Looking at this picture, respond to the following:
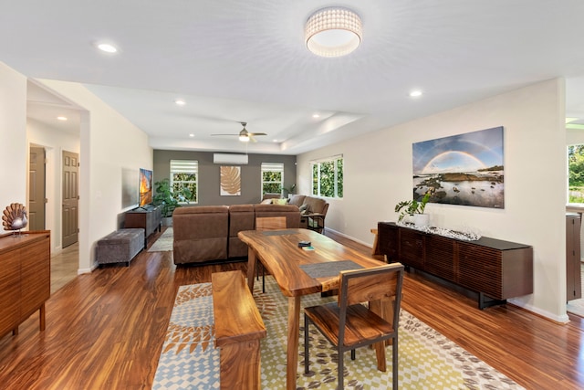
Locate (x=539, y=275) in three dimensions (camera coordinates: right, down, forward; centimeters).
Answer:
(256, 83, 273)

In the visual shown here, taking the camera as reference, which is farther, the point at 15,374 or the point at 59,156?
the point at 59,156

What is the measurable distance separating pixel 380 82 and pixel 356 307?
2.21 metres

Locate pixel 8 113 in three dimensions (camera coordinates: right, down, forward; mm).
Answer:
(-2540, -728, 2365)

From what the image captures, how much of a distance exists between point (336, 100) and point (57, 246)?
5754 millimetres

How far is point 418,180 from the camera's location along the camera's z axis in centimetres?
420

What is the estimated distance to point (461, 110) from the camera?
3512 millimetres

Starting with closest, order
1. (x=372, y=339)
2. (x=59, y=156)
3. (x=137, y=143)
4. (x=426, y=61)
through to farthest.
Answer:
(x=372, y=339) < (x=426, y=61) < (x=59, y=156) < (x=137, y=143)

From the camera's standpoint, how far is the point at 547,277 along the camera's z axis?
267 cm

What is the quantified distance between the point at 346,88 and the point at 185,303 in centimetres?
297

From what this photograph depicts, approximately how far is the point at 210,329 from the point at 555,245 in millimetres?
3426

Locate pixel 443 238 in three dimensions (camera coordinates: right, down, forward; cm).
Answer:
(185, 53, 321)

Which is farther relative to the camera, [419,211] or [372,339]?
[419,211]

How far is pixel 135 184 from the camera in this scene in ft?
20.0

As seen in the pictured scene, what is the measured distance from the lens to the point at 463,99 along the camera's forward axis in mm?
3229

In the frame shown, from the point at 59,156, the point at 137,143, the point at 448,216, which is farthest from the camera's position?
the point at 137,143

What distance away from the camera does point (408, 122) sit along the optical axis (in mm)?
4438

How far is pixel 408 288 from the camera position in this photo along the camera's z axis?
132 inches

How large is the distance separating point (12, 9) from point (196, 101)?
9.19 ft

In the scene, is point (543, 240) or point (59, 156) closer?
point (543, 240)

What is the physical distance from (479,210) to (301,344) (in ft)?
9.07

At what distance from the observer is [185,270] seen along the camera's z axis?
13.2 ft

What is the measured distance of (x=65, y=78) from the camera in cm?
265
